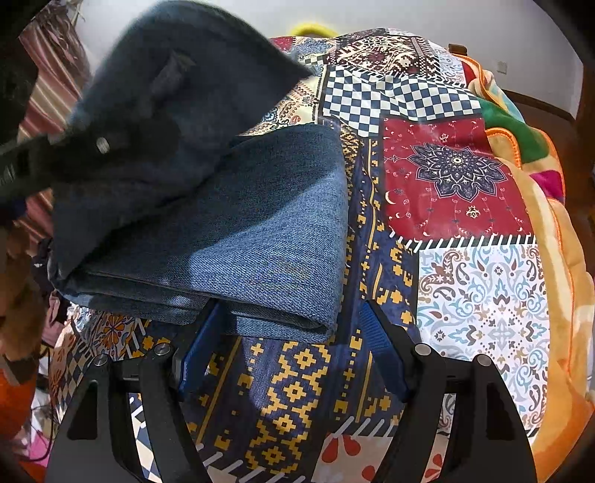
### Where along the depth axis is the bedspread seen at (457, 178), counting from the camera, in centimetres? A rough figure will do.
18 centimetres

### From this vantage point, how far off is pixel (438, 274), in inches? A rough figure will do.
6 inches

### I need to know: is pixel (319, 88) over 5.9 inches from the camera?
yes

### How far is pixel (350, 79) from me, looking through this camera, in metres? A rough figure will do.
0.28 metres

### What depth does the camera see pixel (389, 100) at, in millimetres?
266 millimetres

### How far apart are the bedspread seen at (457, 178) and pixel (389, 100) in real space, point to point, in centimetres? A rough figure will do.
17 centimetres

